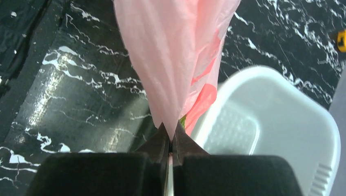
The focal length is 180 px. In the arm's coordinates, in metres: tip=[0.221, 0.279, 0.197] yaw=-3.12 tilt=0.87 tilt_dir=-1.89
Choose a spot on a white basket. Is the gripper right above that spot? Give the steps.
White basket: pixel (285, 122)
Where the gripper would land: (132, 104)
Error right in the picture ≈ 0.290 m
Error up in the picture ≈ -0.042 m
Picture right, in the arm's axes = (cos(yaw), sin(yaw)) = (cos(-3.12), sin(-3.12)) = (-1.000, -0.022)
Picture up, in the arm's axes = (-sin(yaw), cos(yaw)) = (0.022, -1.000)
Move = error right * picture right + error up * picture up = 0.290 * (-1.000, -0.022) + (-0.042) * (0.022, -1.000) = (-0.291, 0.036) m
Target = tip + move = (0.221, 0.279) + (-0.291, 0.036) = (-0.070, 0.315) m
Distance to move = sqrt((-0.291)^2 + 0.036^2) = 0.293 m
Lined up (within 0.02 m)? 0.293 >= 0.02, so no
